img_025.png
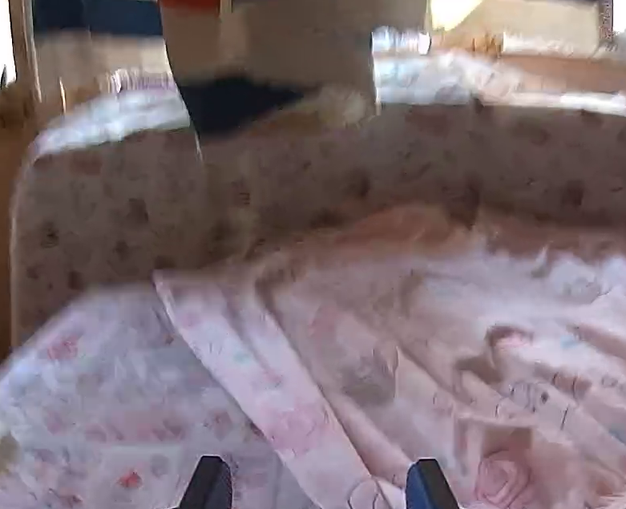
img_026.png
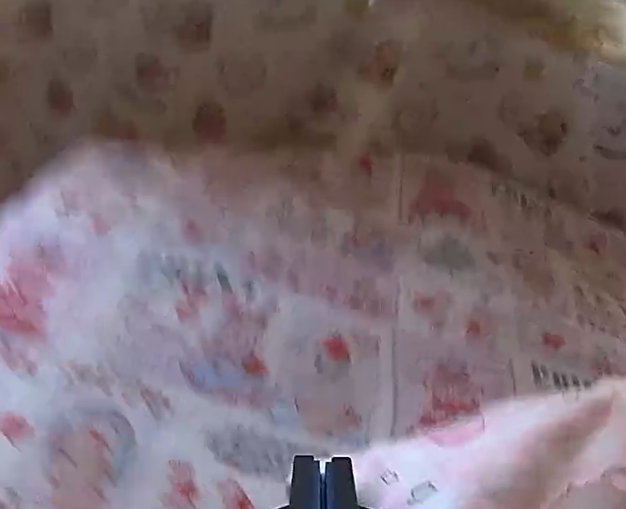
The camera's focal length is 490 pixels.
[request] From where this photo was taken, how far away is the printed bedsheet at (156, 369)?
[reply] 153 millimetres
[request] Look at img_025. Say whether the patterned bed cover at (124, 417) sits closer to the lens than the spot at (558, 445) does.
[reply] no
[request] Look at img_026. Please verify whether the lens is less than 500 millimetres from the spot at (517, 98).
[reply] yes
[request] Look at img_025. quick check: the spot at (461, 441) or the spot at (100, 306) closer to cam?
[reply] the spot at (461, 441)
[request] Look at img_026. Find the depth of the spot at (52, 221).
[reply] 194 millimetres
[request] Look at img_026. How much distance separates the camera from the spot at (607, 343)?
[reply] 213 millimetres
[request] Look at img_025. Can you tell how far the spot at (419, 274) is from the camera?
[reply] 365 millimetres
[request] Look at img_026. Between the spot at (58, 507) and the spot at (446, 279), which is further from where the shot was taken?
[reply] the spot at (446, 279)
